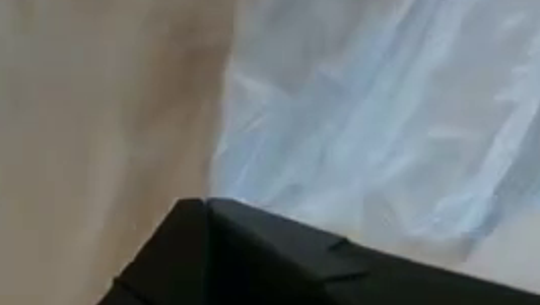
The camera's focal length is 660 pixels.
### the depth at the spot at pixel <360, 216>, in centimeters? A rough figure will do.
20

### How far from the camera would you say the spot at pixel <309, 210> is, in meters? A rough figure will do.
0.19

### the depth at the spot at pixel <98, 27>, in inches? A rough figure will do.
5

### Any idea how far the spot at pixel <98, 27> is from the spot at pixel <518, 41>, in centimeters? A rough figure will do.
10

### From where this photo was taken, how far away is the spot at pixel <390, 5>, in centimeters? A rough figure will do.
14

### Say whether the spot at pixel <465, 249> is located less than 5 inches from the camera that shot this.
No.

